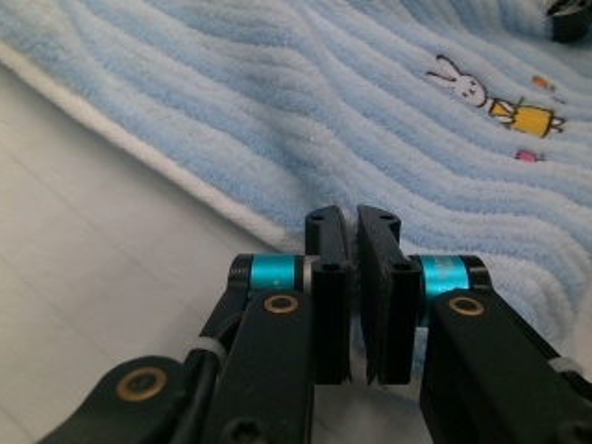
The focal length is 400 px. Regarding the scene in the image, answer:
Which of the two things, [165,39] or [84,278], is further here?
[165,39]

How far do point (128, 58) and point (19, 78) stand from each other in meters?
0.03

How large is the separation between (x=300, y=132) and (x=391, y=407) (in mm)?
79

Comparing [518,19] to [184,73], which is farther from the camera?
[518,19]

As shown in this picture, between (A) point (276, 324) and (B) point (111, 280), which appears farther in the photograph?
(B) point (111, 280)

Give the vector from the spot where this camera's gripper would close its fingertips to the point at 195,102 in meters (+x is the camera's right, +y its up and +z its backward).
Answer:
(-0.043, 0.043, -0.008)

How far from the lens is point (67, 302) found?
98mm

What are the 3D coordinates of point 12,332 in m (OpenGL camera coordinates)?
(-0.064, -0.025, -0.092)

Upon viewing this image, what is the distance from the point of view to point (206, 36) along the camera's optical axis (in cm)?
14.0

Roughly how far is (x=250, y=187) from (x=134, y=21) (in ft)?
0.26

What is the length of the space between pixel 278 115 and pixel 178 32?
5.0 cm

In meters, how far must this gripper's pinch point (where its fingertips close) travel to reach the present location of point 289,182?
0.02

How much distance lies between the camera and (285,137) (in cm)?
12.0

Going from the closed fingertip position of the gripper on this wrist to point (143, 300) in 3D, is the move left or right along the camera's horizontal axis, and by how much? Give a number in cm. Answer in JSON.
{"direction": "left", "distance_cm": 5.1}

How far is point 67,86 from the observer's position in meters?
0.11

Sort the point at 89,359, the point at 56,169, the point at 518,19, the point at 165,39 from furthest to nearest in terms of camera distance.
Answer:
1. the point at 518,19
2. the point at 165,39
3. the point at 56,169
4. the point at 89,359

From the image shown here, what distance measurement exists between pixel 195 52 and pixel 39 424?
0.367 ft

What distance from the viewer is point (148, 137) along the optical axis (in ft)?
0.35

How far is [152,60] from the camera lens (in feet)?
0.42

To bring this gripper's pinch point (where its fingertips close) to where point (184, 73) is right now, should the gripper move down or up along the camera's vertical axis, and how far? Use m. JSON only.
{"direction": "up", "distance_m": 0.054}

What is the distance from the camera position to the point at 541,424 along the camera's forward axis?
0.151 ft

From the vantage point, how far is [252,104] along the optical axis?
4.93 inches

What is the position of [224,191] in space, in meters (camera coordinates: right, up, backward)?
(-0.018, 0.008, -0.103)

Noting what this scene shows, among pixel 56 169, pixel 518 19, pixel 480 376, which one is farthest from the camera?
pixel 518 19

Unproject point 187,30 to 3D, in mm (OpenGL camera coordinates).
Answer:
(-37, 66, -140)

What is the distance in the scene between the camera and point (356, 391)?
0.09 m

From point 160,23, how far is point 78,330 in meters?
0.10
